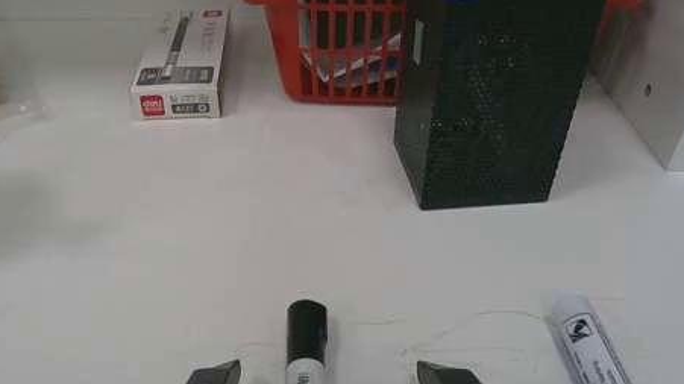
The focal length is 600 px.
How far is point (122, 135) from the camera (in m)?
0.377
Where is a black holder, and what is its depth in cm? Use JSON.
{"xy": [496, 61], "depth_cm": 26.5}
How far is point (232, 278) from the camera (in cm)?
27.9
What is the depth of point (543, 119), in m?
0.287
